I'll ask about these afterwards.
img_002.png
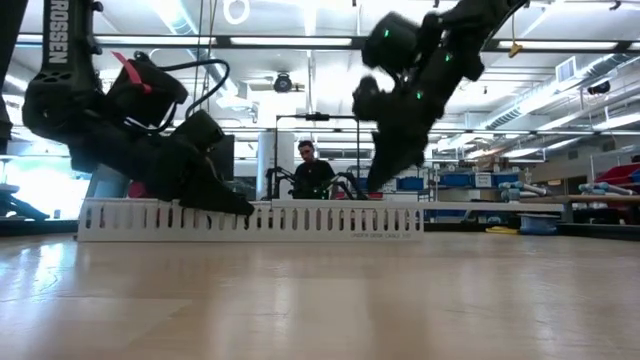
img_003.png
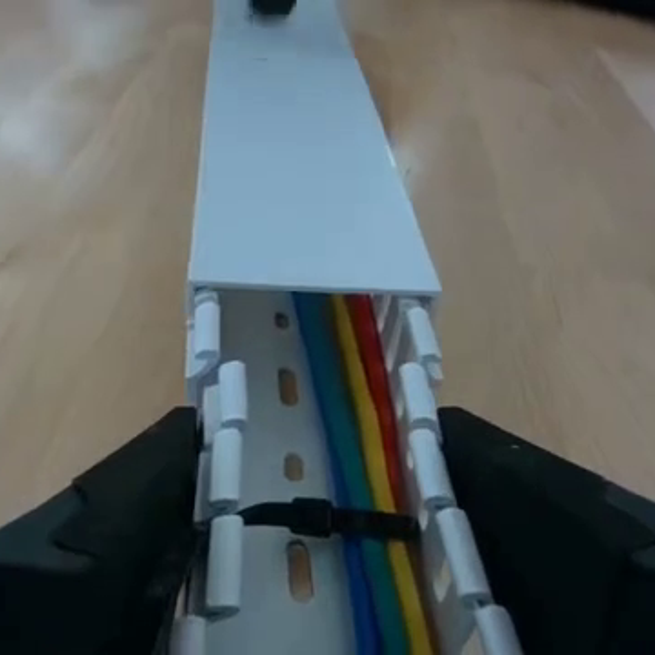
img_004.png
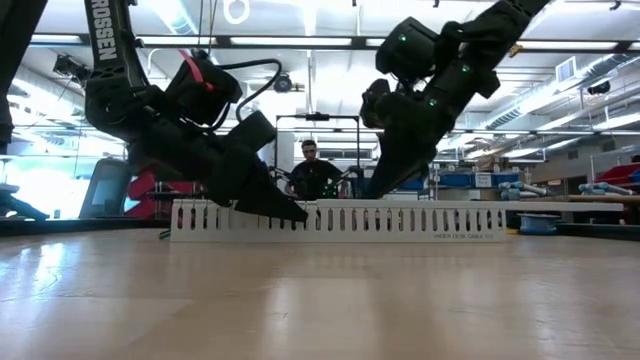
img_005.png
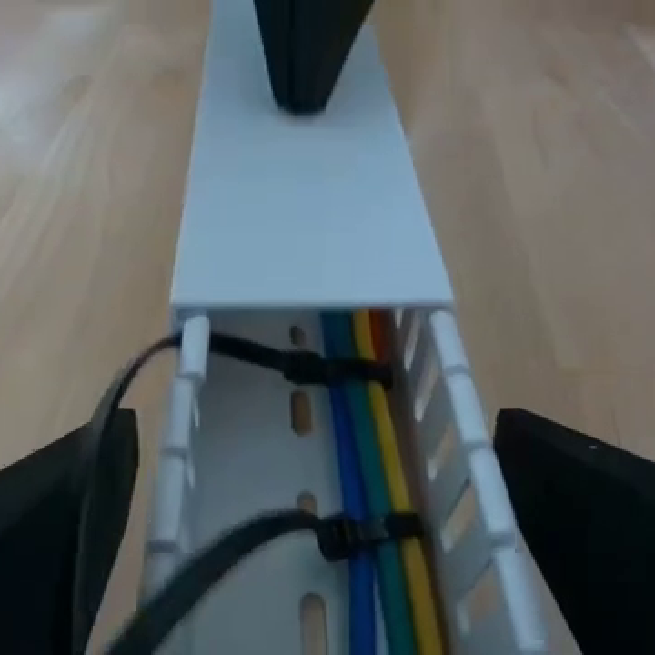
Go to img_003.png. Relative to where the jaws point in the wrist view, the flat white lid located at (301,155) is 1.8 inches up.
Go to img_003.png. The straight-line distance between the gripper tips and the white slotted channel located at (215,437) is 1.0 inches.
